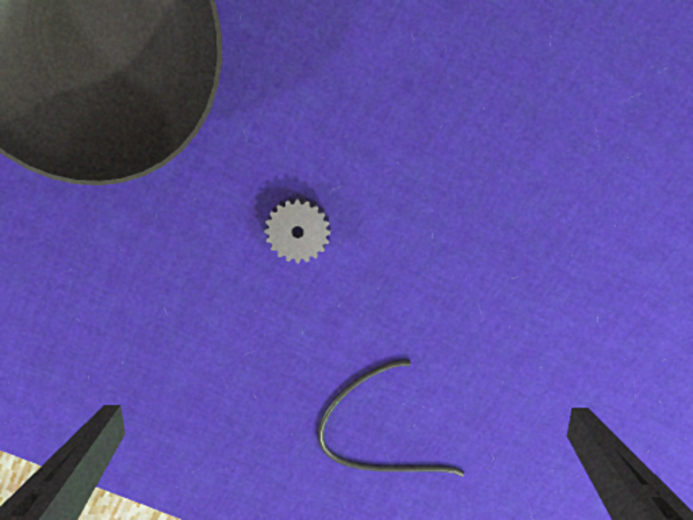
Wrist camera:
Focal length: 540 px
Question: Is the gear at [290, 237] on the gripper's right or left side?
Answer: left

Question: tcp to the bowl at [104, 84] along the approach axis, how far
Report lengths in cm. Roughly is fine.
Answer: 29

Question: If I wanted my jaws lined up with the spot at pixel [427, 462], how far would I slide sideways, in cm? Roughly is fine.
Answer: 7 to the right

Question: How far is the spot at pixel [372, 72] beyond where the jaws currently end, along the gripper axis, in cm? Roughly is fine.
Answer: 30

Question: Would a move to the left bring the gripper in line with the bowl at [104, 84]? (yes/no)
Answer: yes

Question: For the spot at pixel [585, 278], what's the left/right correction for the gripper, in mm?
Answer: 195 to the right

